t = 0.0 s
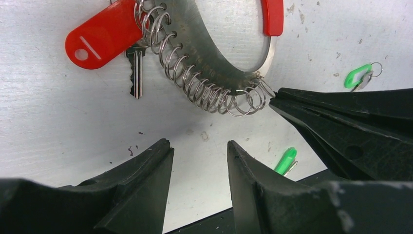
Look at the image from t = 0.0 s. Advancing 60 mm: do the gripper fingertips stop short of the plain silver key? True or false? false
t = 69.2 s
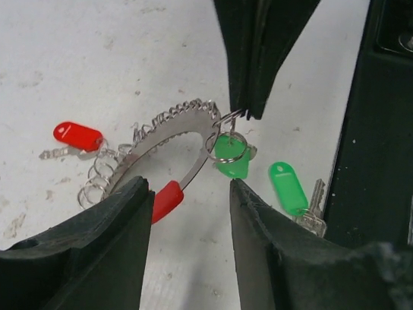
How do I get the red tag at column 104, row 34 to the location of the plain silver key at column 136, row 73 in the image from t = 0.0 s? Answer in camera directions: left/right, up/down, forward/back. right by 10 mm; down by 17 mm; forward by 21 mm
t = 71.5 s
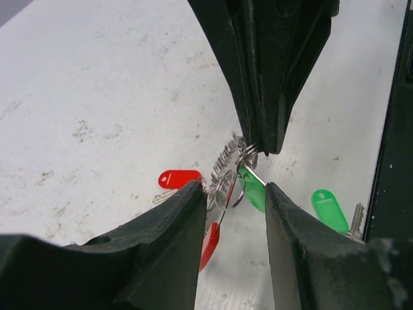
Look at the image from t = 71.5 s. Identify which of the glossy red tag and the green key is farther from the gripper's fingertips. the glossy red tag
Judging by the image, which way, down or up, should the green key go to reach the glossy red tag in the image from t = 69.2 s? up
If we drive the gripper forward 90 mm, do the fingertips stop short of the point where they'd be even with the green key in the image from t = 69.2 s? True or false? false
